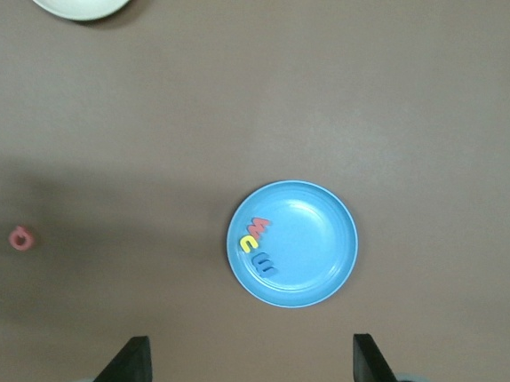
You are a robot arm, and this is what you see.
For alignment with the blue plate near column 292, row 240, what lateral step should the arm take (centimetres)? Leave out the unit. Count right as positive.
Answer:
4.1
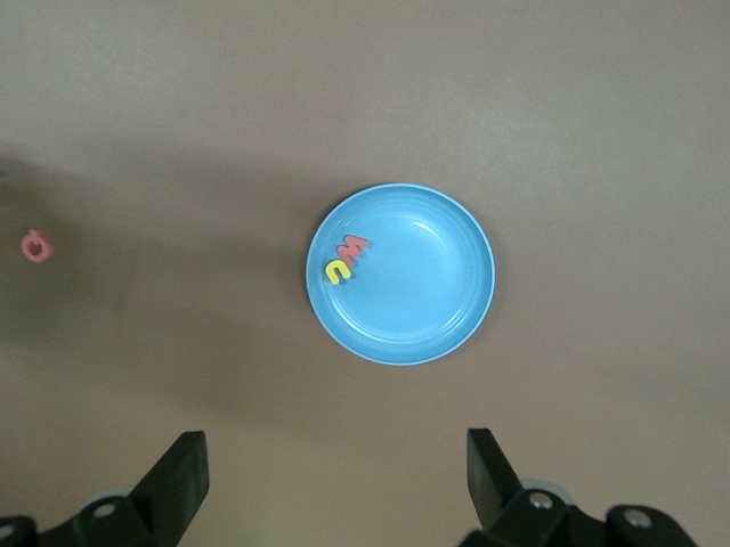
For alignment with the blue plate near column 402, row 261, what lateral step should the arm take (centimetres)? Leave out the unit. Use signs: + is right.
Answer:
5.1
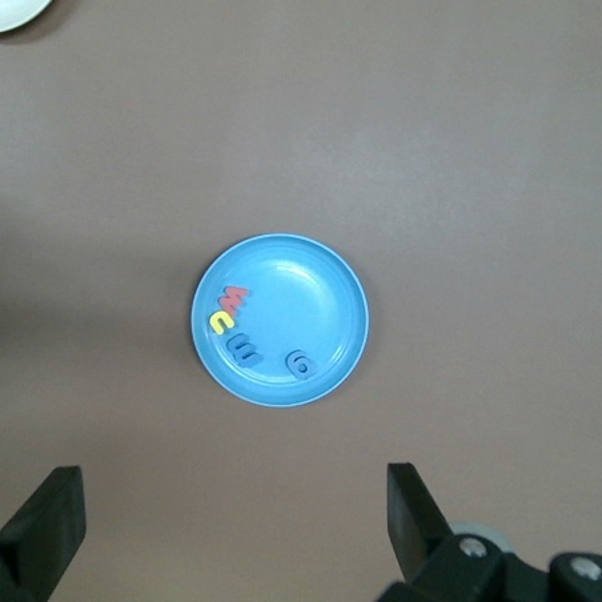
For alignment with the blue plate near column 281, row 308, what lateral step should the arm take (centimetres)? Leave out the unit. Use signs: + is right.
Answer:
2.7
